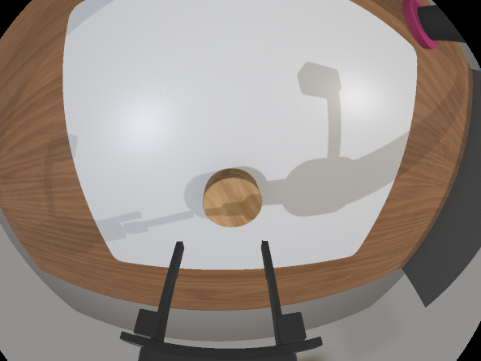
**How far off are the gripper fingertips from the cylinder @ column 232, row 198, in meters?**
Approx. 0.048 meters.

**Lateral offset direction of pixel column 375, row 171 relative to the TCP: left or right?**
Right.

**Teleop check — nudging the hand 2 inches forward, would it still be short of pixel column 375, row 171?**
Yes.

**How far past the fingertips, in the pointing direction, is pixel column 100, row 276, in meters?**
Approx. 0.052 meters.

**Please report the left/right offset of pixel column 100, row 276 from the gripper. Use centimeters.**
29.8 centimeters left.

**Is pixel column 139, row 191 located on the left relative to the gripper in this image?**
Yes.

